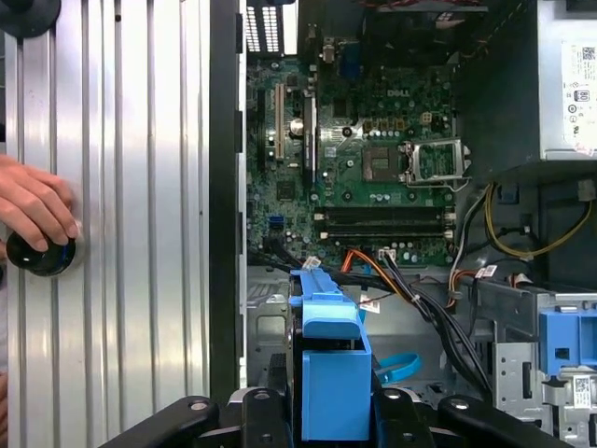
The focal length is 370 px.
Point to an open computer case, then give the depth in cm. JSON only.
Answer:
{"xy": [373, 201], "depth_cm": 43.0}

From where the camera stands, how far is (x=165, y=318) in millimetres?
444

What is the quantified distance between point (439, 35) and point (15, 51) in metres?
0.492

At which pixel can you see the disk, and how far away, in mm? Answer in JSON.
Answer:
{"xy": [331, 374], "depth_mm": 110}

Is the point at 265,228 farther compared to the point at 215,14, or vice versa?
the point at 265,228

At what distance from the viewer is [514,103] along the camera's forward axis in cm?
32.3

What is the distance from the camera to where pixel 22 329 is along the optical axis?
0.441m

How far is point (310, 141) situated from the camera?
35.9cm

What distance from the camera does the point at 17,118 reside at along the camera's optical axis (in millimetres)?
448

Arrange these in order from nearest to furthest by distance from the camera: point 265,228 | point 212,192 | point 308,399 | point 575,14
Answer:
point 308,399, point 212,192, point 575,14, point 265,228

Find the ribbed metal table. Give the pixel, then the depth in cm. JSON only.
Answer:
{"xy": [141, 187], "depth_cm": 44.8}

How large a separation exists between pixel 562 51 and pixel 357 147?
20.3cm

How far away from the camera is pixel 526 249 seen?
43.8cm

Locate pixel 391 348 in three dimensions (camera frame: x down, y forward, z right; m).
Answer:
(0.144, 0.443, 0.114)

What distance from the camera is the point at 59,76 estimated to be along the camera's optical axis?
45.0 cm

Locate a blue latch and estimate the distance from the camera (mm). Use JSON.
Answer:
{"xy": [564, 341], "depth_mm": 274}

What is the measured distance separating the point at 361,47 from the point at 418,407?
0.336 m

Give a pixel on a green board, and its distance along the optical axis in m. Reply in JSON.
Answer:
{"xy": [372, 159], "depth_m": 0.430}

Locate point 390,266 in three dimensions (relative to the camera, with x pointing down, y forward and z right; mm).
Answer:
(40, 388, 98)

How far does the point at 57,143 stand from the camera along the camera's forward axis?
448 millimetres

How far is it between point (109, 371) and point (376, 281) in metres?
0.334

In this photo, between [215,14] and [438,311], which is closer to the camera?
[215,14]

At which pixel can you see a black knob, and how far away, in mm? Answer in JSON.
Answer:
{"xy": [40, 260], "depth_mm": 394}
